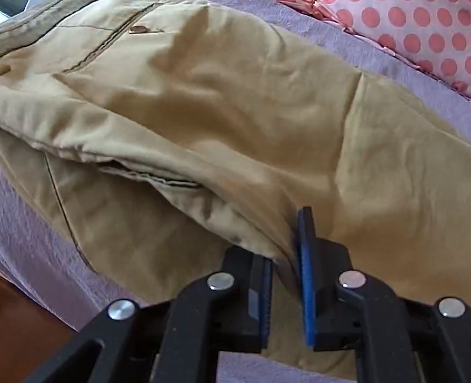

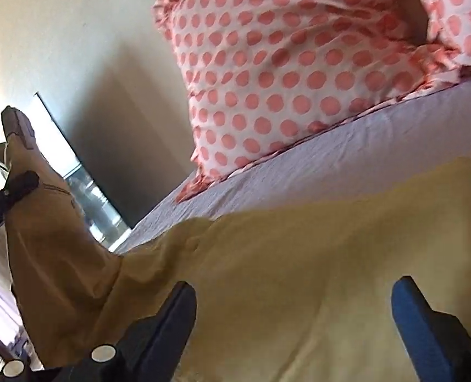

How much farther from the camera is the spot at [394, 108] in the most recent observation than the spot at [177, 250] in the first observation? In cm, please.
26.1
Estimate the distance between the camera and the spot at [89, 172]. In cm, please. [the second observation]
99.1
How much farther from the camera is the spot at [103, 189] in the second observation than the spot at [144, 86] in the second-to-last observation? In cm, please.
85.7
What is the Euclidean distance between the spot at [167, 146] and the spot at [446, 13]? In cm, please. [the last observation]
80.3
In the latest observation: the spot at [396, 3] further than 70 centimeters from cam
no
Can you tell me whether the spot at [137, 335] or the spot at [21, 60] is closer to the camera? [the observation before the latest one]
spot at [137, 335]
